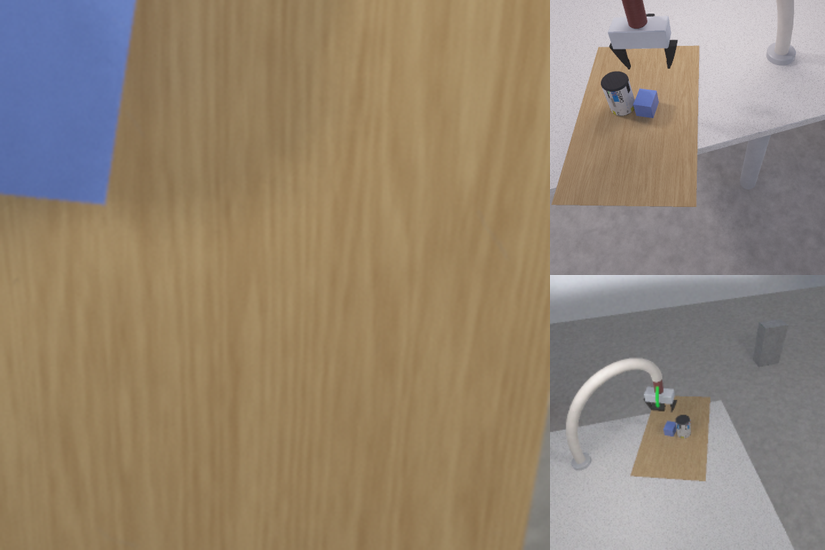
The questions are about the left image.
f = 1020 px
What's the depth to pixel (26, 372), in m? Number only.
0.282
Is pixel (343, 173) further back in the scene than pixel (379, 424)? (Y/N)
N
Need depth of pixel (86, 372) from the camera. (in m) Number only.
0.285
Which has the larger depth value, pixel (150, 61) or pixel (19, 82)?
pixel (150, 61)
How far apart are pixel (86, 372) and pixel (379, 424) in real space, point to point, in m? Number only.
0.087
